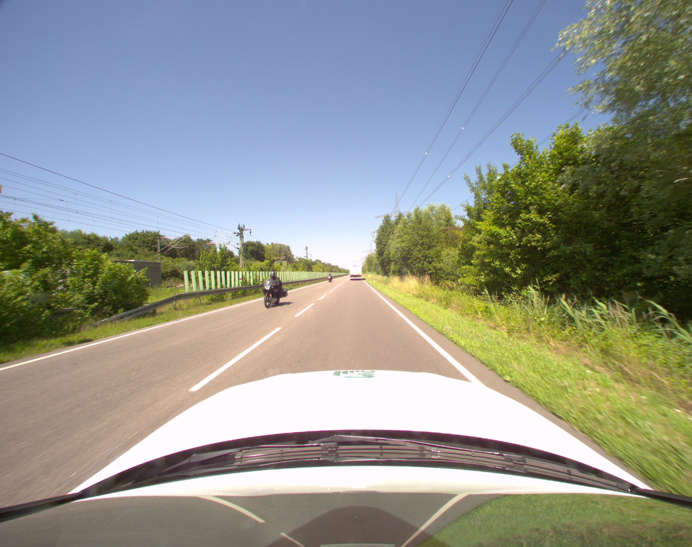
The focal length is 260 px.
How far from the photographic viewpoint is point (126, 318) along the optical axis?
1012cm

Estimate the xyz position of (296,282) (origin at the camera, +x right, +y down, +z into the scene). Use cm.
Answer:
(-706, 136, 3369)

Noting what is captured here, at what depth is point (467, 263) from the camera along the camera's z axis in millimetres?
16153

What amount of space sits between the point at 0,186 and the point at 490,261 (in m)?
17.7

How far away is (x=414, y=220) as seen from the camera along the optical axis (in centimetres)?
2719

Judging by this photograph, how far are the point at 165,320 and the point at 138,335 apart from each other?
2.74 meters

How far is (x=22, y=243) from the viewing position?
8905mm

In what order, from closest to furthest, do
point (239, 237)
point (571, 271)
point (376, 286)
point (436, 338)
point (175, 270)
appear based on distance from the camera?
point (436, 338)
point (571, 271)
point (376, 286)
point (239, 237)
point (175, 270)

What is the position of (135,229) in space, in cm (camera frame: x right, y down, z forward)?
(-4408, -853, 5308)

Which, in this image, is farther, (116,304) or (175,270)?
(175,270)

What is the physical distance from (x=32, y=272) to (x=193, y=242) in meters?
64.7

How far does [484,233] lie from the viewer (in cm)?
1120

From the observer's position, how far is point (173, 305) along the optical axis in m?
13.5

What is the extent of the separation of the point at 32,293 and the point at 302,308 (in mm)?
7727

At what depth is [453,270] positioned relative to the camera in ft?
53.2

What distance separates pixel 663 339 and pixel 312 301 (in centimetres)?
1272

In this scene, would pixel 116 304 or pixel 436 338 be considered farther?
pixel 116 304

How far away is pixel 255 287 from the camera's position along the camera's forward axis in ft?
75.9

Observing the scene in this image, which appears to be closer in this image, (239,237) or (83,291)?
(83,291)

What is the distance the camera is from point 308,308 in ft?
38.1

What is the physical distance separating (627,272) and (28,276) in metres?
16.8

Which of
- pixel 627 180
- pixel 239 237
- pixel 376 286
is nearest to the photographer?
pixel 627 180

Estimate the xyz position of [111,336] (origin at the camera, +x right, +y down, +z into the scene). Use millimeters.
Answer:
(-6275, 1676, 6788)
